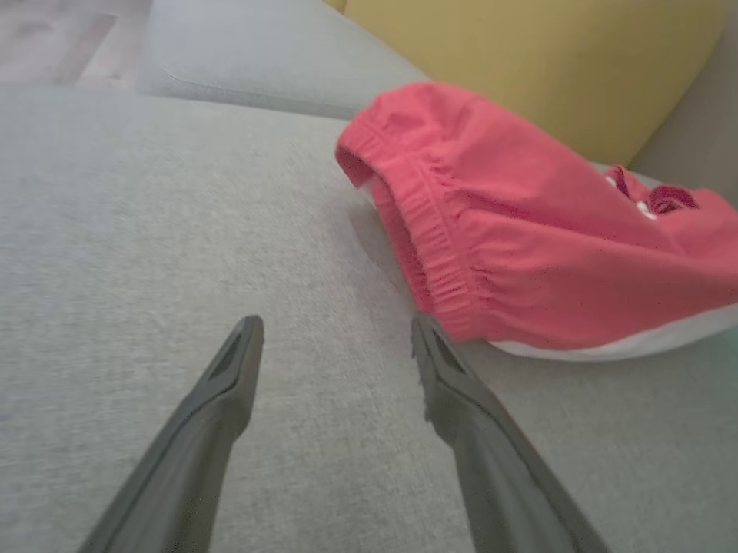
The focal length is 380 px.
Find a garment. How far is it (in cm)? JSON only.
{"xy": [533, 253], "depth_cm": 14.2}
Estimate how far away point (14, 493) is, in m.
0.103
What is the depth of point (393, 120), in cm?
18.2
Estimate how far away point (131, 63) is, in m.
1.342
